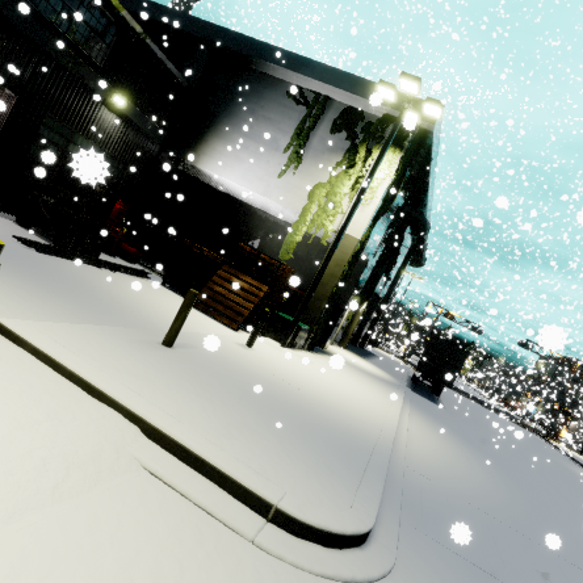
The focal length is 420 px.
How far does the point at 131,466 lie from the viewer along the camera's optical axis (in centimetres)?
426

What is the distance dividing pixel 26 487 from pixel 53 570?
2.51 feet

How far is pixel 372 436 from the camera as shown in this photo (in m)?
8.85

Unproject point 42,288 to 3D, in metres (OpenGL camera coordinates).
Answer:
(-4.78, 0.04, -8.53)

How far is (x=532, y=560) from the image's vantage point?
695 centimetres

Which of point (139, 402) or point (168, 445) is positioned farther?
point (139, 402)

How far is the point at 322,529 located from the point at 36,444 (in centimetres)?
285

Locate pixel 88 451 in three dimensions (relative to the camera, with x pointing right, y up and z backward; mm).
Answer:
(-1912, -1526, -4074)

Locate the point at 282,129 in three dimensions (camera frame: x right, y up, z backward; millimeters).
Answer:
(-281, 6986, -18657)

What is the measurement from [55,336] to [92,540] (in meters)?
3.53

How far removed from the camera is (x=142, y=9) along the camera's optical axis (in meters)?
20.3

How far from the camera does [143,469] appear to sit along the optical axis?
4.34m

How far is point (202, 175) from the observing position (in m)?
21.7

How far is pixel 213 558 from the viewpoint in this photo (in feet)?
11.5

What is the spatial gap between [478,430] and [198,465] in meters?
21.5

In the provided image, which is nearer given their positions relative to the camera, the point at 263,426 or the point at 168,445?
the point at 168,445

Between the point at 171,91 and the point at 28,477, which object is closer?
the point at 28,477

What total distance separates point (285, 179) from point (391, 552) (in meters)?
15.7

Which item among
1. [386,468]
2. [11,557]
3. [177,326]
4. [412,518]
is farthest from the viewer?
[177,326]

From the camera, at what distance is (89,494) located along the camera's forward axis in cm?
364

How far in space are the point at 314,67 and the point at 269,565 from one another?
59.0 feet

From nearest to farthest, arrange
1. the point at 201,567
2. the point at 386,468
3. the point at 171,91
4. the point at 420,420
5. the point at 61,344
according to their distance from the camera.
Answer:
the point at 201,567
the point at 61,344
the point at 386,468
the point at 420,420
the point at 171,91

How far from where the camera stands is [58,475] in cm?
359
